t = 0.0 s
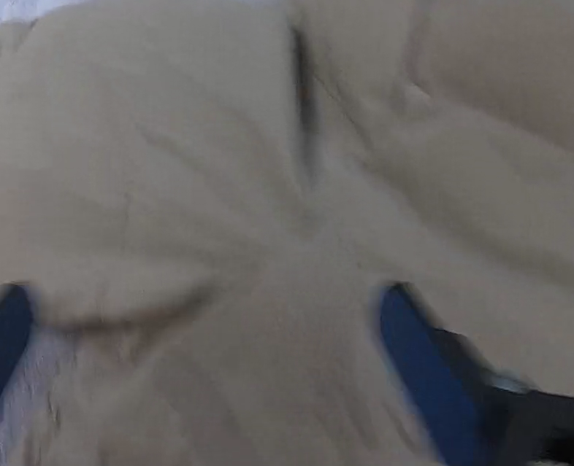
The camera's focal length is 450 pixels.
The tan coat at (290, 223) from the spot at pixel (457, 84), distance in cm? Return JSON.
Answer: {"value_cm": 7.6}
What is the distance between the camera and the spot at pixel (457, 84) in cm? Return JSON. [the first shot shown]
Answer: {"value_cm": 14.3}
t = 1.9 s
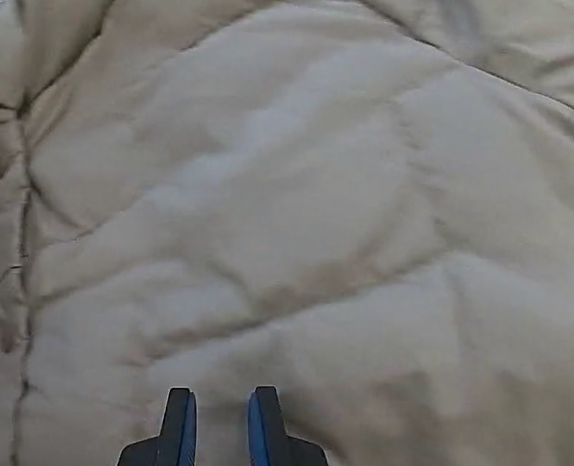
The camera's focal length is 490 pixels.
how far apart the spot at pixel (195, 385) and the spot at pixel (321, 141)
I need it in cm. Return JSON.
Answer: {"value_cm": 8.8}
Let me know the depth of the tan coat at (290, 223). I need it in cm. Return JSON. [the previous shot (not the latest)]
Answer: {"value_cm": 14.9}
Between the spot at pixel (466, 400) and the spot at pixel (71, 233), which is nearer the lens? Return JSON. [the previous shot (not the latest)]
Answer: {"value": "spot at pixel (466, 400)"}
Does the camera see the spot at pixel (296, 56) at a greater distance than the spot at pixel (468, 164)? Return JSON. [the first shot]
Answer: {"value": true}
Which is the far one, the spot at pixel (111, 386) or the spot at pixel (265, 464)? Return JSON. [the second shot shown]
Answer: {"value": "spot at pixel (111, 386)"}
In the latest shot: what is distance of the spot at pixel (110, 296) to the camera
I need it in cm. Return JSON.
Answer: {"value_cm": 16.0}
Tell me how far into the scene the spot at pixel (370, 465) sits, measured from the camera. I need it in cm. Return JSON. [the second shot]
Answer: {"value_cm": 11.2}
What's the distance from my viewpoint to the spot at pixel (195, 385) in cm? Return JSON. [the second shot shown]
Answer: {"value_cm": 13.7}
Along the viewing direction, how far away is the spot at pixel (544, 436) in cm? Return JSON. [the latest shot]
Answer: {"value_cm": 9.8}
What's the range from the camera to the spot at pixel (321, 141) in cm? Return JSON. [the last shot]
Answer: {"value_cm": 15.8}
